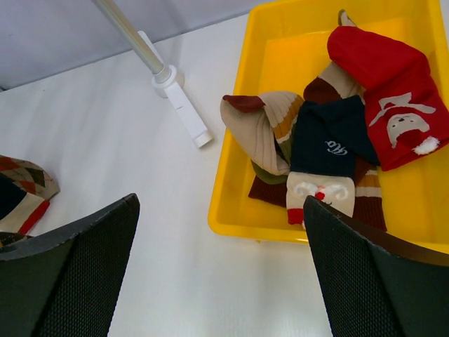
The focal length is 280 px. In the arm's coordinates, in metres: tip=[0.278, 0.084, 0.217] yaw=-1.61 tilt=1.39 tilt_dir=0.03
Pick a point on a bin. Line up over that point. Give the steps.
Bin: at (227, 161)
Spot straight below the gripper: (288, 263)
Offset right in the image ~ -0.051 m
Offset up in the image ~ 0.112 m
Image right, in the arm's axes = (cos(yaw), sin(yaw)) = (cos(-1.61), sin(-1.61)) = (-0.039, -0.999)
Image up, in the arm's axes = (-sin(yaw), cos(yaw)) = (0.999, -0.039)
Move = offset right * image right + offset up * image up = -0.051 * (-0.039, -0.999) + 0.112 * (0.999, -0.039) = (0.114, 0.047) m
Target = tip + move = (0.278, 0.084) + (0.114, 0.047) = (0.392, 0.131) m
Distance to move = sqrt(0.114**2 + 0.047**2) = 0.123 m
Already lined up (within 0.02 m)? 0.123 >= 0.02, so no
